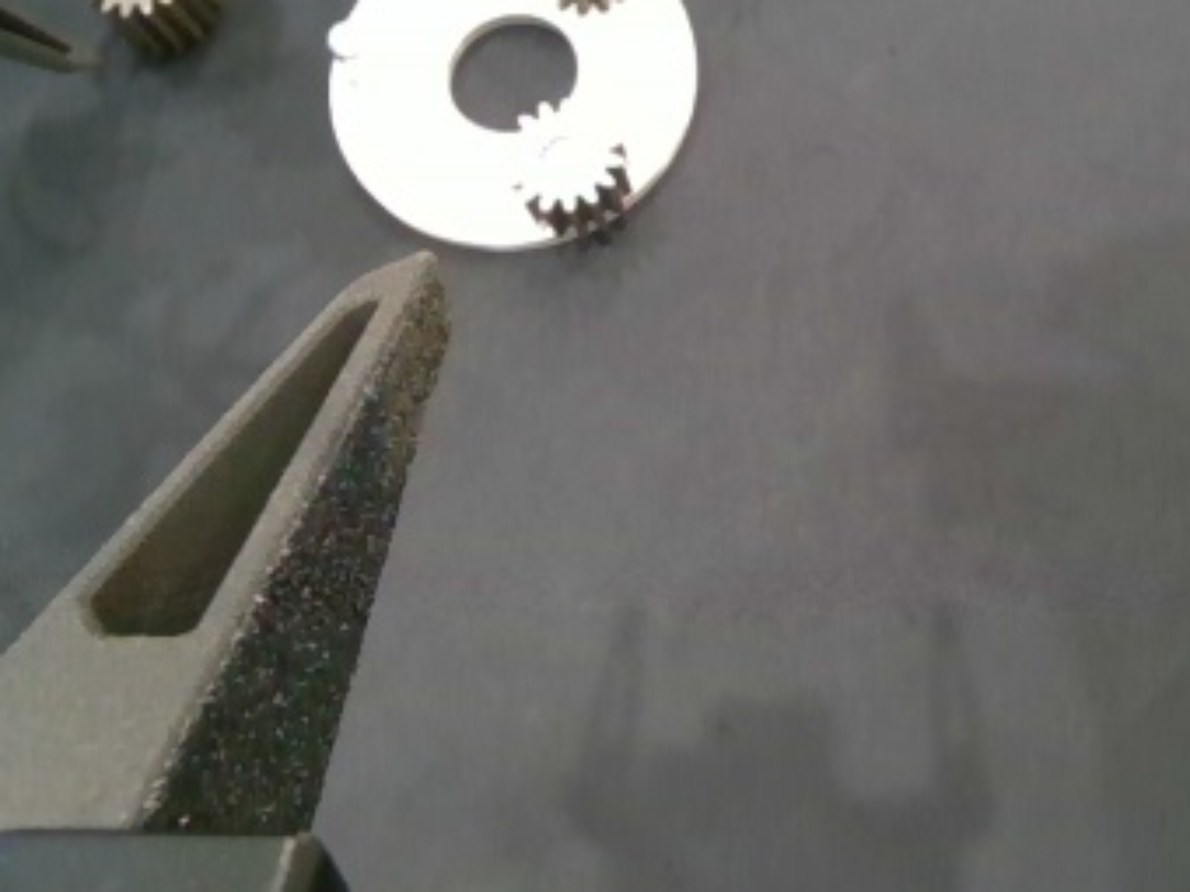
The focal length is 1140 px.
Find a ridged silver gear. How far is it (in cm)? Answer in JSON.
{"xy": [579, 169], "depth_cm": 38.6}
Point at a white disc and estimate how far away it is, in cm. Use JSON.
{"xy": [439, 166], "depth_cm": 41.8}
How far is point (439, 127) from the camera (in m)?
0.42
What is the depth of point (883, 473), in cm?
38.7
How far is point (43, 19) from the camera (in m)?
0.44
